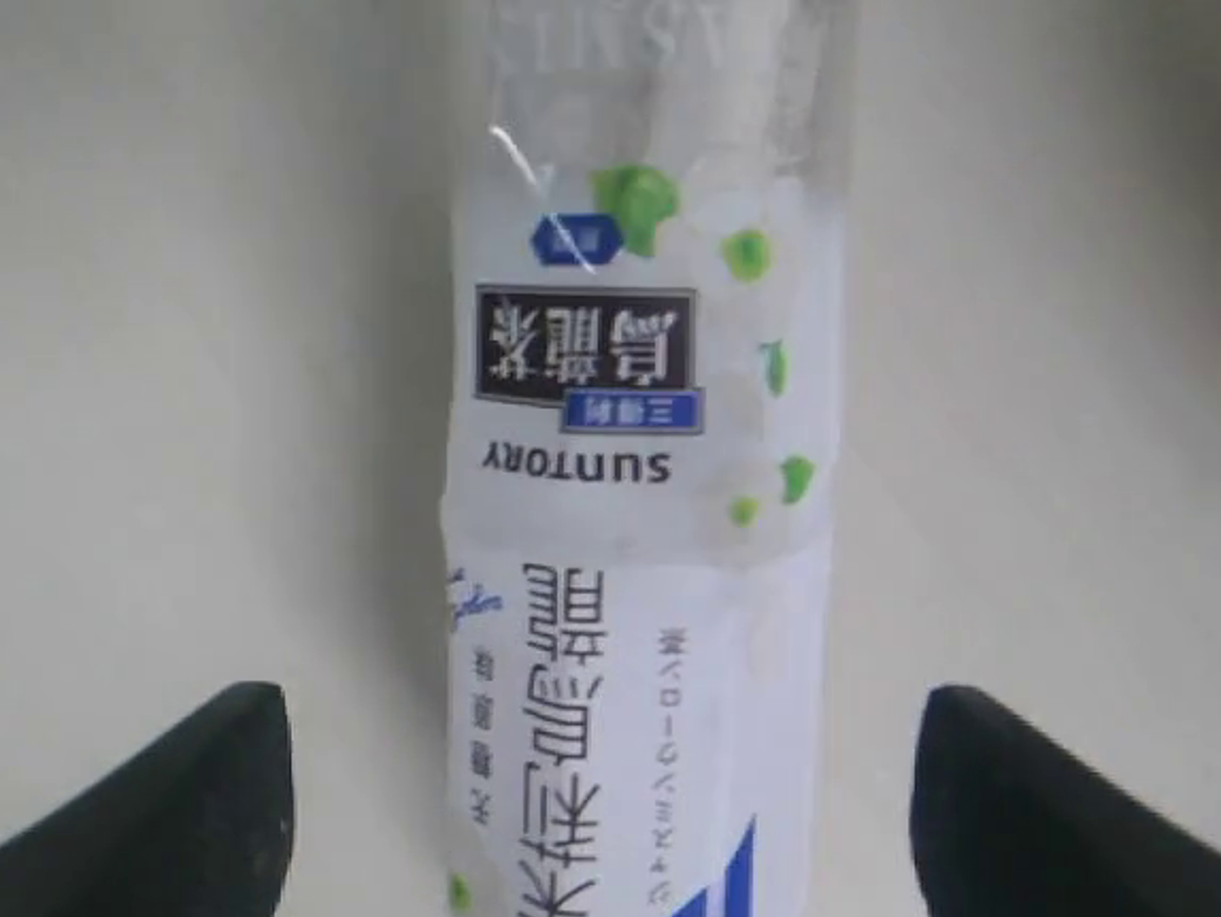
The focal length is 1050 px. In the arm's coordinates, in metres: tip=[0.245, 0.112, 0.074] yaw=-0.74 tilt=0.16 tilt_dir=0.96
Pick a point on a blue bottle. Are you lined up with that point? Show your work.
Blue bottle: pixel (637, 577)
Where the gripper would land: (597, 663)
Error right in the picture ≈ 0.005 m
Error up in the picture ≈ 0.013 m
Picture right, in the arm's axes = (cos(yaw), sin(yaw)) = (cos(-0.74), sin(-0.74)) = (0.738, -0.674)
Picture up, in the arm's axes = (-sin(yaw), cos(yaw)) = (0.674, 0.738)
Move = error right × picture right + error up × picture up = 0.005 × (0.738, -0.674) + 0.013 × (0.674, 0.738) = (0.012, 0.006) m
New position = tip + move = (0.245, 0.112) + (0.012, 0.006) = (0.257, 0.118) m
Distance to move = √(0.012² + 0.006²) = 0.013 m
Lined up (within 0.02 m)? 0.013 < 0.02, so yes
